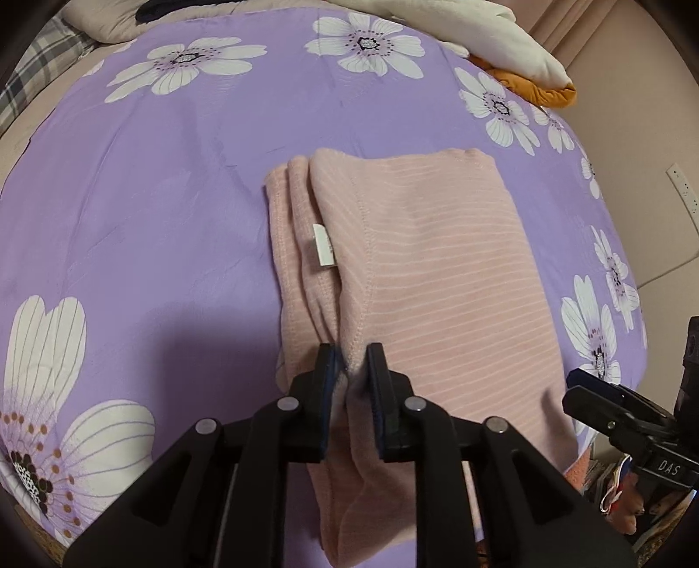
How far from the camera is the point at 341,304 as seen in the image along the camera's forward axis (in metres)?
0.12

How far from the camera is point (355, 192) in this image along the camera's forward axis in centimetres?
14.3

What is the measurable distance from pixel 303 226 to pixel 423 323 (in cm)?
8.0

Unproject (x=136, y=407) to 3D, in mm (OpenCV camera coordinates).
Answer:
(-108, 61, 92)

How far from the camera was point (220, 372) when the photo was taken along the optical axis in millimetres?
118

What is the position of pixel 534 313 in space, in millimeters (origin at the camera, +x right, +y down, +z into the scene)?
(123, 19, 148)

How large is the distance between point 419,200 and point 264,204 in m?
0.10

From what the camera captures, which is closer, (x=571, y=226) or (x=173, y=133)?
(x=173, y=133)

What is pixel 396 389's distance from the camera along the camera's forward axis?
0.09 meters

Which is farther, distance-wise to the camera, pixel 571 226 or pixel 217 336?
pixel 571 226

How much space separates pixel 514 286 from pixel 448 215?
2.51 inches

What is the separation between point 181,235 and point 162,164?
7.8 centimetres

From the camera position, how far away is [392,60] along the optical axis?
0.35 m

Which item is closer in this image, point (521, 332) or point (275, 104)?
point (521, 332)

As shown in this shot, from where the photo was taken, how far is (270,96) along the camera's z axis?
22.9cm

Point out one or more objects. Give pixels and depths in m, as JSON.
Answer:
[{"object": "white care label", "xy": [322, 244], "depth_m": 0.125}, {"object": "purple flowered bedspread", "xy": [153, 209], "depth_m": 0.139}, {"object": "pink striped garment", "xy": [437, 271], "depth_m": 0.138}]

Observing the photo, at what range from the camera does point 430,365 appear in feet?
0.41

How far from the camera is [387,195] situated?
0.15 metres
